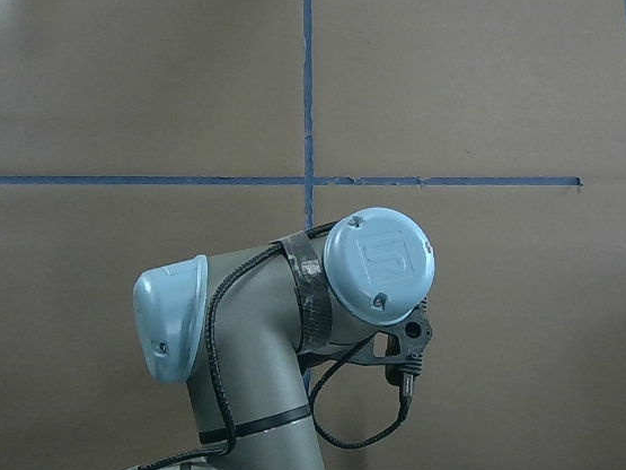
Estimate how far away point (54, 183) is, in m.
0.894
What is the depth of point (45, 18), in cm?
97.5
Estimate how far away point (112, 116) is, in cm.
92.8
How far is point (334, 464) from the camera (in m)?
0.785
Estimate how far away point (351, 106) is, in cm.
93.6
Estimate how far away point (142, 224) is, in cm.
88.2
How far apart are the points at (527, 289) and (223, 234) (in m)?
0.337
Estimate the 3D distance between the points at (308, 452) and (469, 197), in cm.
47.4
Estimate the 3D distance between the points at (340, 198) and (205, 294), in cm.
42.5
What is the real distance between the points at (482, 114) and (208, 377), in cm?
56.8
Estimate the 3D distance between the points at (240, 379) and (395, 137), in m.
0.507
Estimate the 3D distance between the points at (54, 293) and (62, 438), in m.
0.159
